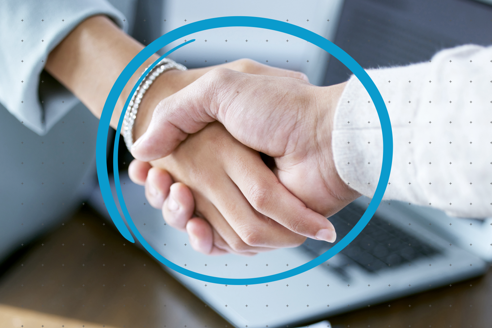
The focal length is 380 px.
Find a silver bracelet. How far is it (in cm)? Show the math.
Position in the image: (139, 96)
Edge pixels: (123, 139), (167, 58)
Span in the image = sqrt((167 - 123)^2 + (139 - 58)^2) = 92 px
Physical span: about 6.0 cm
Depth = focal length * physical span / span in the image = 380 * 6.0 / 92 = 24.8 cm
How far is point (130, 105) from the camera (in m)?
0.246
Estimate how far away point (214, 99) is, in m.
0.221
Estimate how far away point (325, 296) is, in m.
0.269
